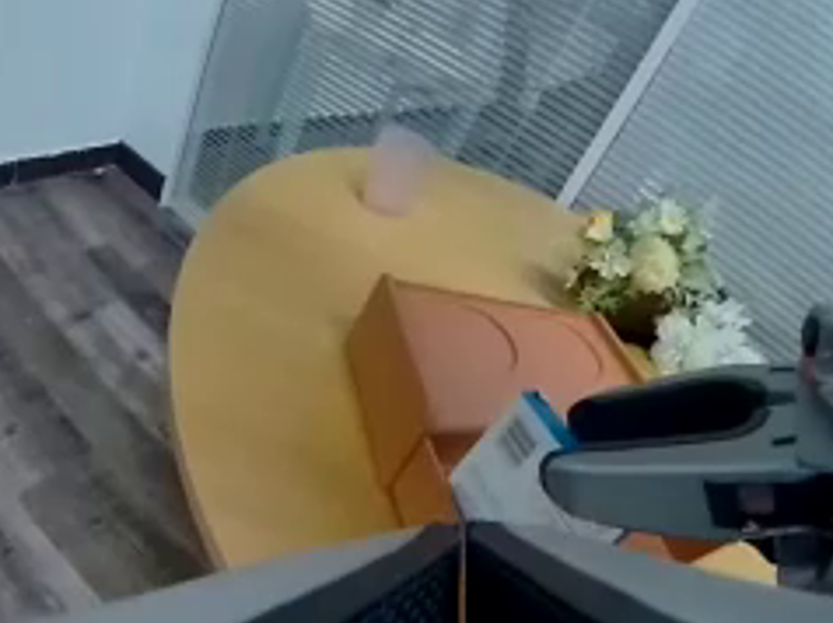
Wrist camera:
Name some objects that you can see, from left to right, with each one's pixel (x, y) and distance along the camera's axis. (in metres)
1. clear plastic cup: [400, 159], 0.635 m
2. orange cardboard box: [432, 372], 0.364 m
3. white flower bouquet: [645, 271], 0.616 m

